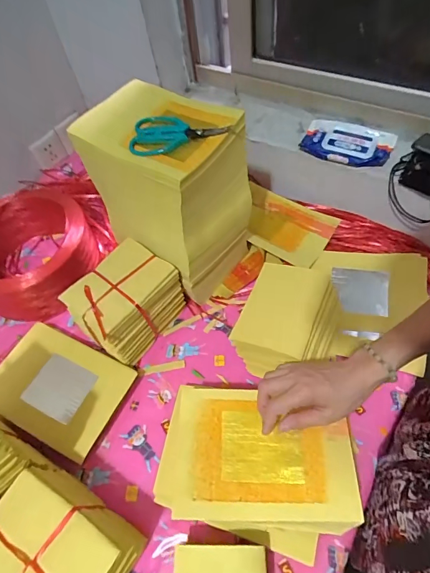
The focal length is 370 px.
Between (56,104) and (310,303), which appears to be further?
(56,104)

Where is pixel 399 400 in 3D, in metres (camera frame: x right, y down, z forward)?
(0.294, 0.182, 0.590)

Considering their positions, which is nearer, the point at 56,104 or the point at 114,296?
the point at 114,296

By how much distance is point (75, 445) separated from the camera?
23.09 inches

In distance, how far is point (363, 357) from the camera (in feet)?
1.427

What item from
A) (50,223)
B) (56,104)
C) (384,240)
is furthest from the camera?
(56,104)

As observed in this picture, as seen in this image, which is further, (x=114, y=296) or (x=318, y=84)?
(x=318, y=84)

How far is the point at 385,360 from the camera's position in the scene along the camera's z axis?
1.364 feet

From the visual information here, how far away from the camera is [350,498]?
0.442 m

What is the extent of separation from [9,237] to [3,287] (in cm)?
21.5

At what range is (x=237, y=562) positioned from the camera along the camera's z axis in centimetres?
45.7

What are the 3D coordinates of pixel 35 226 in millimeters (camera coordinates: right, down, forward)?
(-414, -139, 850)

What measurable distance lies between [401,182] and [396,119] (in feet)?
0.433

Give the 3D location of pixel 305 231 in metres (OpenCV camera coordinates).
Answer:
(0.191, -0.116, 0.777)

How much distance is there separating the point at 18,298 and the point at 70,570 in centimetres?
47.2

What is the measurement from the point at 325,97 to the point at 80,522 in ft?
2.735

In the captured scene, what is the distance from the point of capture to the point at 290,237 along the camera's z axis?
771mm

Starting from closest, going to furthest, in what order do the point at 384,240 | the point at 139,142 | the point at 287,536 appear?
the point at 287,536, the point at 139,142, the point at 384,240

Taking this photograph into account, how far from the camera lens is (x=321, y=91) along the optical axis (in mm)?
754

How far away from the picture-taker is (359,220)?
2.532 ft

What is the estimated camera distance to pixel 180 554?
18.12 inches

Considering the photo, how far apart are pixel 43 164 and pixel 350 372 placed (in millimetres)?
947

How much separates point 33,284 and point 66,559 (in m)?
0.462
